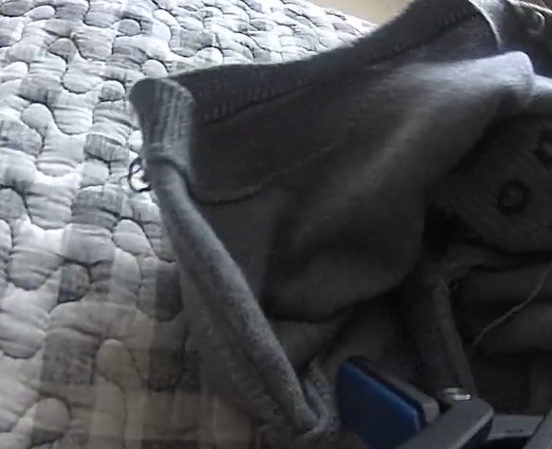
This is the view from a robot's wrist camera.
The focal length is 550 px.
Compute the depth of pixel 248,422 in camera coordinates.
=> Roughly 17.2cm
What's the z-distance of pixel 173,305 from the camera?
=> Roughly 18.4cm
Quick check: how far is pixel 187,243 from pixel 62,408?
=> Roughly 6.4cm
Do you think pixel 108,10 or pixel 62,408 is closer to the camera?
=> Pixel 62,408
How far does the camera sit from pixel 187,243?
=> Roughly 14.4cm
